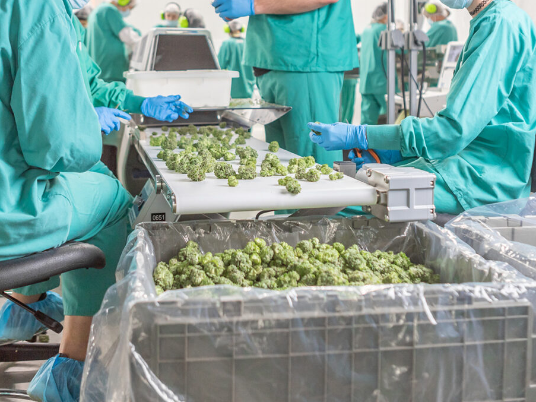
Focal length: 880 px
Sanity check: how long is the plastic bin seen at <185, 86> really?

about 35 centimeters

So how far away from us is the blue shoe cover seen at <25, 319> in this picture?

about 254 centimeters

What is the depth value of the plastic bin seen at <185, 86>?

about 298 centimeters

